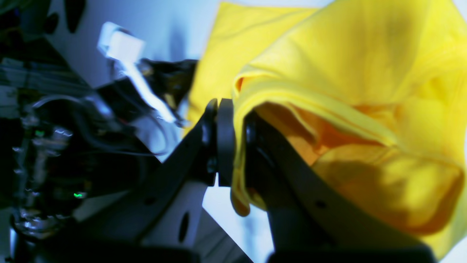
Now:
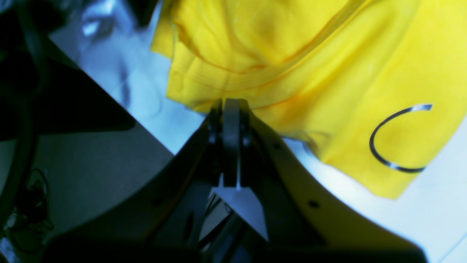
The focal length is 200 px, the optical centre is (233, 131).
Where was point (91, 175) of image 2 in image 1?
hidden
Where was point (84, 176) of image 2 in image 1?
hidden
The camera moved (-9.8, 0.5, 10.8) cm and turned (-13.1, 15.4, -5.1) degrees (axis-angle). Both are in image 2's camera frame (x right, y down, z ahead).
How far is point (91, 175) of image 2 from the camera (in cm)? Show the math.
In image 1: hidden, so can't triangulate
Estimated depth ≈ 133.2 cm
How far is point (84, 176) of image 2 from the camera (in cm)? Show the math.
In image 1: hidden, so can't triangulate
Estimated depth ≈ 135.3 cm
